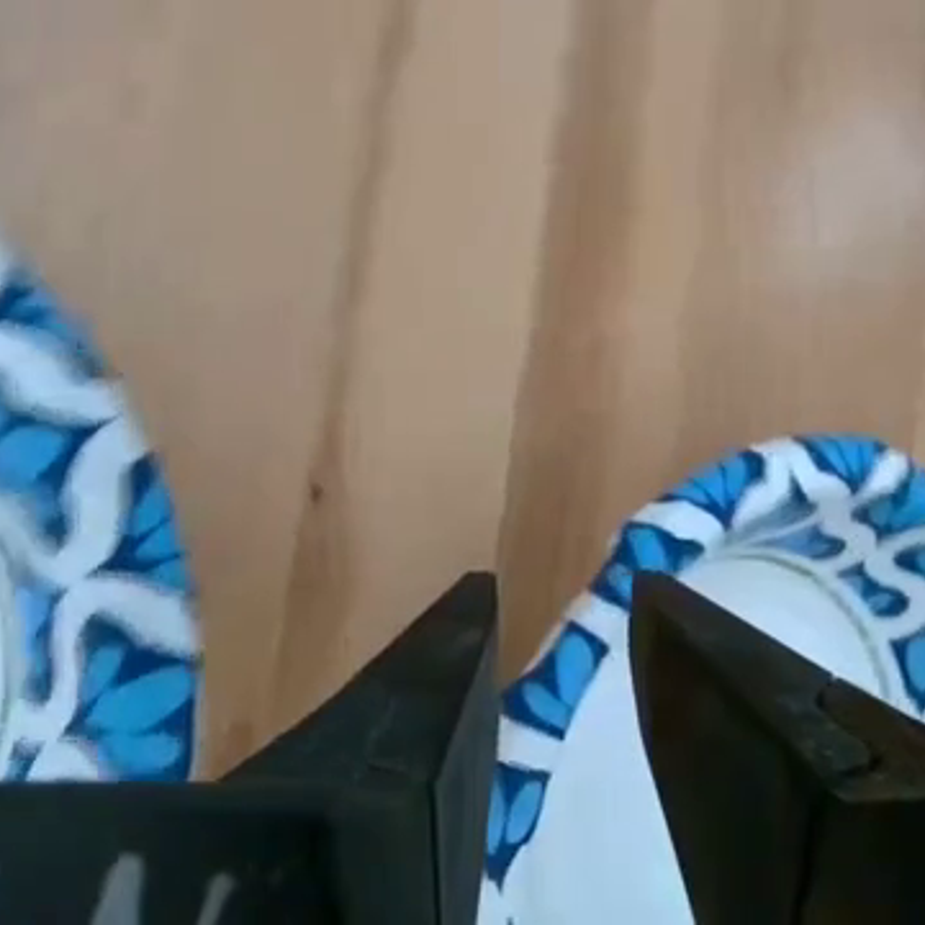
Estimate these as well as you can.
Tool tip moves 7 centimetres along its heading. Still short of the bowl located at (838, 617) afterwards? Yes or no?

Yes

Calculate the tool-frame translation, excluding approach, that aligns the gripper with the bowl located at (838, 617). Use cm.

9 centimetres to the right; 6 centimetres down

